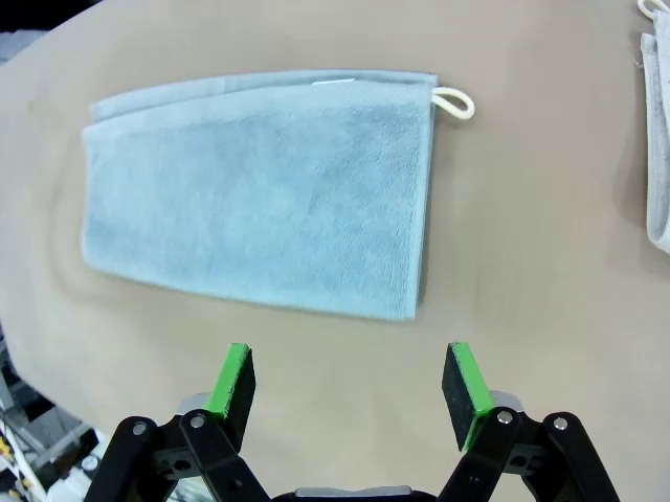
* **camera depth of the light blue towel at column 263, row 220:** 0.293 m
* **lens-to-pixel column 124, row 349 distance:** 0.393 m
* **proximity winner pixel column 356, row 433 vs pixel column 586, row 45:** pixel column 586, row 45
